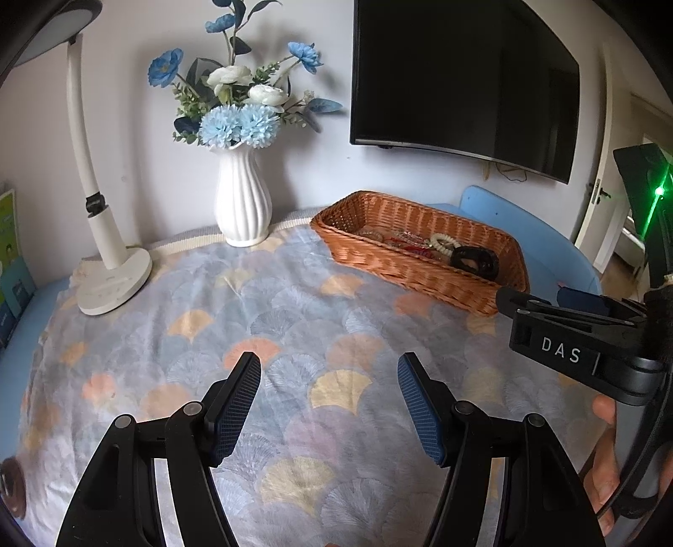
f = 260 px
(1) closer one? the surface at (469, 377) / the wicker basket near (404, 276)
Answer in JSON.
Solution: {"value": "surface at (469, 377)"}
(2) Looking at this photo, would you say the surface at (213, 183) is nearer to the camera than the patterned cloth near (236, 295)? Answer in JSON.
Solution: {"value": false}
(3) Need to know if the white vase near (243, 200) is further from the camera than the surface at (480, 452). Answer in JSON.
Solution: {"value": true}
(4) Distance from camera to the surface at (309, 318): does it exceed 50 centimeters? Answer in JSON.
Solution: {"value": false}
